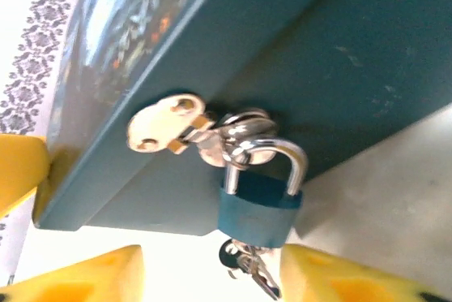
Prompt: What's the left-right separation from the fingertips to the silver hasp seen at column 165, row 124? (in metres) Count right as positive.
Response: -0.011

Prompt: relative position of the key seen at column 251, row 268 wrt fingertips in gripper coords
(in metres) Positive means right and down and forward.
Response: +0.014, +0.022, +0.017

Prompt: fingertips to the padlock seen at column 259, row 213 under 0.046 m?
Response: Yes.

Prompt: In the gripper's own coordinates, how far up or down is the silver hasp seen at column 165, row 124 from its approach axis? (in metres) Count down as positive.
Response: -0.046

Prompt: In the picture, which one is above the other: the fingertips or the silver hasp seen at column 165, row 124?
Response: The silver hasp seen at column 165, row 124.

